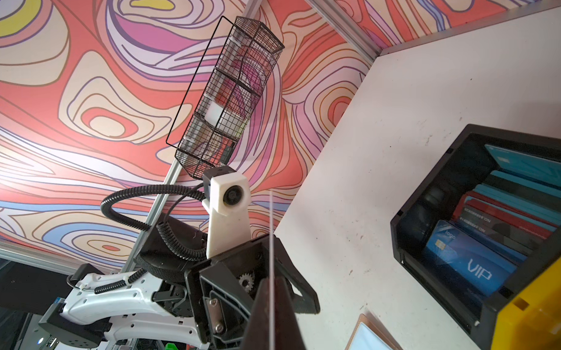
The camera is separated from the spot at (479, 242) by 9.4 inches.
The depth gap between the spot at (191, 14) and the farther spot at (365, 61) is 6.0 inches.
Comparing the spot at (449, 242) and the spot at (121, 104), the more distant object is the spot at (121, 104).
